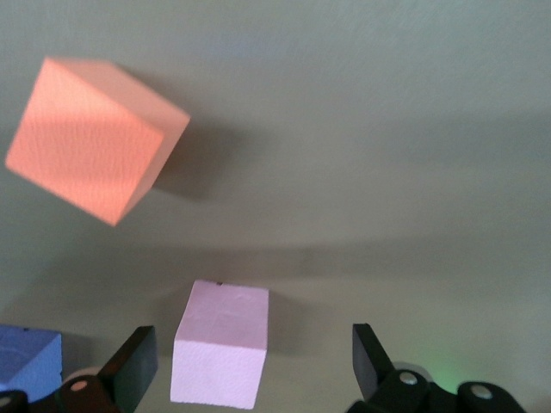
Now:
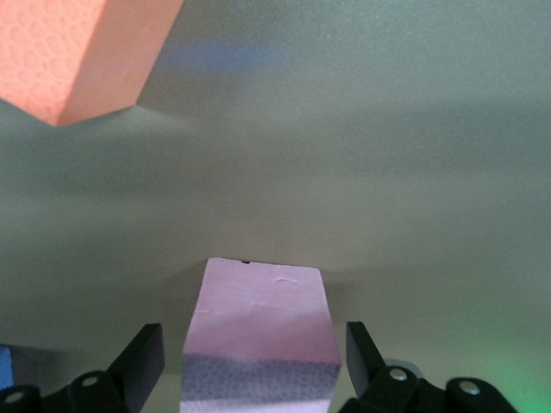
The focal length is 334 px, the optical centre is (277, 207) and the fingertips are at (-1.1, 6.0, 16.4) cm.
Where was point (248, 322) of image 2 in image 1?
[215, 325]
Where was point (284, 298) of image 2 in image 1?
[240, 309]
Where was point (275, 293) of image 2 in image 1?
[234, 306]
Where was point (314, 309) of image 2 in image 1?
[258, 317]
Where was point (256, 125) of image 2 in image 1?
[228, 198]
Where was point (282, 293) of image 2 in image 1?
[239, 306]
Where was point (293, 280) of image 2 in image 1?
[248, 297]
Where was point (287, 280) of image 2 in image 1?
[244, 297]
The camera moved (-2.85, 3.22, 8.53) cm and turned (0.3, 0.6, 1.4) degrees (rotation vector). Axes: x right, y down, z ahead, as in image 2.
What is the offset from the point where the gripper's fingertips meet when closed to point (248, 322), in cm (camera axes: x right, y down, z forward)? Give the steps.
Same point in image 1: (215, 325)
Lens distortion: small
Without the rotation = (215, 325) rotated by (-0.3, -0.6, -1.4) degrees = (214, 329)
Parallax in x = 214 - 248 = -34 px
Pixels from centre = 214 - 277 = -63 px
Depth = (focal length * move right - pixels from centre * move ahead) / parallax = (334 * (-2.85) - (-63) * 8.53) / (-34) = (-951.9 - (-537.39)) / (-34) = -414.51 / (-34) = 12.2 cm
Right of the camera = (x - centre x) * depth / focal length = (248 - 277) * 12.2 / 334 = -1.1 cm
Down from the camera = (y - centre y) * depth / focal length = (322 - 207) * 12.2 / 334 = 4.2 cm
From the fingertips = (right, down, depth) - fingertips = (-1.1, 4.2, 12.2) - (-1.1, 6.0, 16.4) = (0.0, -1.8, -4.2) cm
Is that point where the fingertips would close? no
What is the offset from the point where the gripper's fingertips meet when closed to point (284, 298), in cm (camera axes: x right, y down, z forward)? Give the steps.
Same point in image 1: (240, 309)
Lens distortion: small
Without the rotation = (240, 309) rotated by (-0.3, -0.6, -1.4) degrees = (239, 312)
Parallax in x = 239 - 284 = -45 px
Pixels from centre = 239 - 277 = -38 px
Depth = (focal length * move right - pixels from centre * move ahead) / parallax = (334 * (-2.85) - (-38) * 8.53) / (-45) = (-951.9 - (-324.14)) / (-45) = -627.76 / (-45) = 14.0 cm
Right of the camera = (x - centre x) * depth / focal length = (284 - 277) * 14.0 / 334 = 0.3 cm
Down from the camera = (y - centre y) * depth / focal length = (298 - 207) * 14.0 / 334 = 3.8 cm
From the fingertips = (right, down, depth) - fingertips = (0.3, 3.8, 14.0) - (-1.1, 6.0, 16.4) = (1.4, -2.2, -2.4) cm
Is that point where the fingertips would close? no
